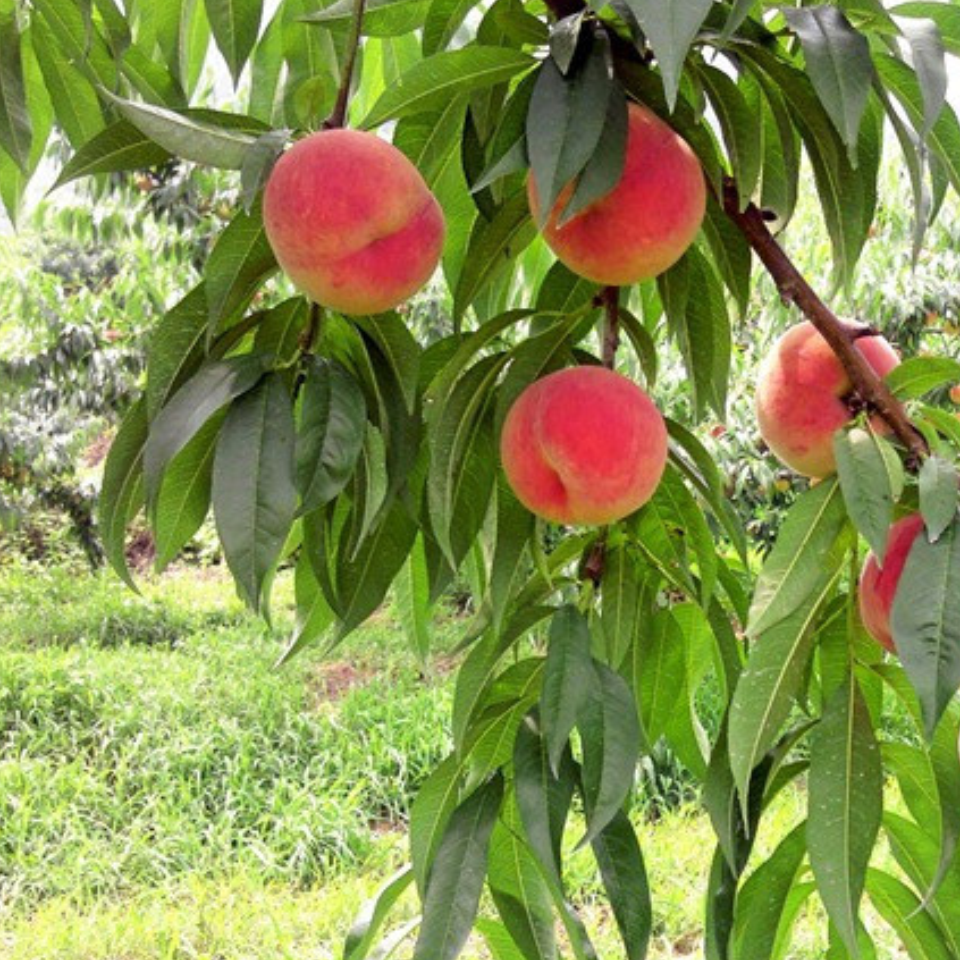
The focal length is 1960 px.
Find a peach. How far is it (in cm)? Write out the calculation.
Pixel: (352, 221)
Edges: (291, 146), (411, 293)
Size in pixels = √((411 - 291)² + (293 - 146)²) = 190 px
True size ≈ 8.3 cm
Depth = focal length × true size / size in pixels = 1960 × 8.3 / 190 = 85.6 cm
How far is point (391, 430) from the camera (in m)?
0.904
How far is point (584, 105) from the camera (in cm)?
80.5
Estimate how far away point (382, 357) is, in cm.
91.7
